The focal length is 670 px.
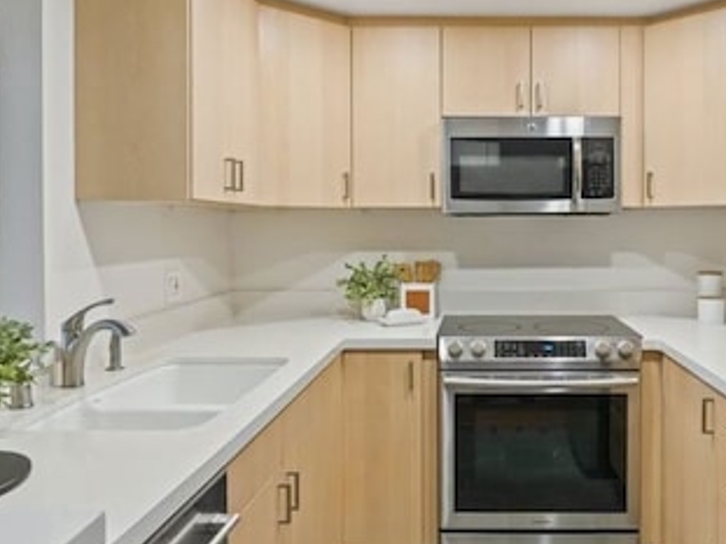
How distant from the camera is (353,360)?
8.30ft

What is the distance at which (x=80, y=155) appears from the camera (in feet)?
6.66

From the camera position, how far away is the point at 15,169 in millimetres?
1908

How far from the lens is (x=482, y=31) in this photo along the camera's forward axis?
8.75 ft

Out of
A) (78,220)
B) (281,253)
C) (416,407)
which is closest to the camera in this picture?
(78,220)

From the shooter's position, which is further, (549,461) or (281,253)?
(281,253)

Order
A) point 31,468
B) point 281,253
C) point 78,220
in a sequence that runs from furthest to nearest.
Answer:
point 281,253, point 78,220, point 31,468

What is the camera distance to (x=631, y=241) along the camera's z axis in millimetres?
2914

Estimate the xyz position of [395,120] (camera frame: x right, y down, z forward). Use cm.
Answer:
(15, -63, 276)

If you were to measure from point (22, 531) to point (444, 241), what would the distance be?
2.54 m

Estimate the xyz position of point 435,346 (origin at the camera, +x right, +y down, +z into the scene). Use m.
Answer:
(0.28, 0.27, 2.49)

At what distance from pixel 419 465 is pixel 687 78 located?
72.1 inches

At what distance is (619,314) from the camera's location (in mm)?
2936

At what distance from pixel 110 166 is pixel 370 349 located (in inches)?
41.7

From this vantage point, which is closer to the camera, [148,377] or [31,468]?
[31,468]

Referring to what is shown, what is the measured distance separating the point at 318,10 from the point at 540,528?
2.16 m

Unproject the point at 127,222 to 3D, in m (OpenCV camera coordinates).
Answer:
(-0.73, -0.17, 2.31)

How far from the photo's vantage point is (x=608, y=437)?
2362 mm

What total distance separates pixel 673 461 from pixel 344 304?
1.57 metres

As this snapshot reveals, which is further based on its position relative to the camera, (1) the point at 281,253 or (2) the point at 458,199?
(1) the point at 281,253

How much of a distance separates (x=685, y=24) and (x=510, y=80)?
735 mm

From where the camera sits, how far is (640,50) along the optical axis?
8.44 feet

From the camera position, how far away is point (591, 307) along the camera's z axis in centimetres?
296
